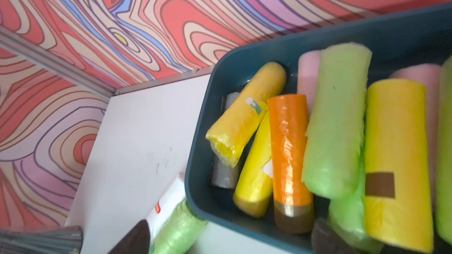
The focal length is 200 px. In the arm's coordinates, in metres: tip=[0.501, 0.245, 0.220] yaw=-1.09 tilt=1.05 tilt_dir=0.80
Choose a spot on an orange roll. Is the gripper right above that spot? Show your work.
Orange roll: pixel (294, 213)
Where the gripper would land: (302, 235)
Error right in the picture: about -0.005 m
Error up in the picture: about 0.021 m
Picture right, in the arm's axes = (cos(yaw), sin(yaw)) = (cos(-1.09), sin(-1.09)) = (0.462, -0.887)
Picture up, in the arm's axes = (-sin(yaw), cos(yaw)) = (0.887, 0.462)
Move = error right * picture right + error up * picture up = -0.005 * (0.462, -0.887) + 0.021 * (0.887, 0.462) = (0.016, 0.014) m
Target = tip + move = (0.501, 0.245) + (0.016, 0.014) = (0.517, 0.259) m
Distance to move = sqrt(0.016^2 + 0.014^2) = 0.021 m
Lined up (within 0.02 m)? 0.021 >= 0.02, so no
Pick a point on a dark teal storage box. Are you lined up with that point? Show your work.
Dark teal storage box: pixel (412, 37)
Where the gripper would land: (302, 235)
Error right in the picture: about 0.160 m
Error up in the picture: about 0.190 m
Picture right, in the arm's axes = (cos(yaw), sin(yaw)) = (cos(-1.09), sin(-1.09)) = (0.462, -0.887)
Picture up, in the arm's axes = (-sin(yaw), cos(yaw)) = (0.887, 0.462)
Move = error right * picture right + error up * picture up = 0.160 * (0.462, -0.887) + 0.190 * (0.887, 0.462) = (0.242, -0.054) m
Target = tip + move = (0.501, 0.245) + (0.242, -0.054) = (0.743, 0.191) m
Distance to move = sqrt(0.242^2 + (-0.054)^2) = 0.248 m
Lined up (within 0.02 m)? 0.248 >= 0.02, so no
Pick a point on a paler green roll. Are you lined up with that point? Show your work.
Paler green roll: pixel (335, 129)
Where the gripper would land: (302, 235)
Error right in the picture: about 0.057 m
Error up in the picture: about 0.087 m
Picture right, in the arm's axes = (cos(yaw), sin(yaw)) = (cos(-1.09), sin(-1.09)) = (0.462, -0.887)
Picture up, in the arm's axes = (-sin(yaw), cos(yaw)) = (0.887, 0.462)
Move = error right * picture right + error up * picture up = 0.057 * (0.462, -0.887) + 0.087 * (0.887, 0.462) = (0.104, -0.010) m
Target = tip + move = (0.501, 0.245) + (0.104, -0.010) = (0.605, 0.235) m
Distance to move = sqrt(0.104^2 + (-0.010)^2) = 0.104 m
Lined up (within 0.02 m)? 0.104 >= 0.02, so no
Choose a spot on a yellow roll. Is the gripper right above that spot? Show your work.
Yellow roll: pixel (398, 219)
Where the gripper would land: (302, 235)
Error right in the picture: about 0.083 m
Error up in the picture: about 0.011 m
Picture right, in the arm's axes = (cos(yaw), sin(yaw)) = (cos(-1.09), sin(-1.09)) = (0.462, -0.887)
Picture up, in the arm's axes = (-sin(yaw), cos(yaw)) = (0.887, 0.462)
Move = error right * picture right + error up * picture up = 0.083 * (0.462, -0.887) + 0.011 * (0.887, 0.462) = (0.048, -0.069) m
Target = tip + move = (0.501, 0.245) + (0.048, -0.069) = (0.549, 0.176) m
Distance to move = sqrt(0.048^2 + (-0.069)^2) = 0.084 m
Lined up (within 0.02 m)? 0.084 >= 0.02, so no
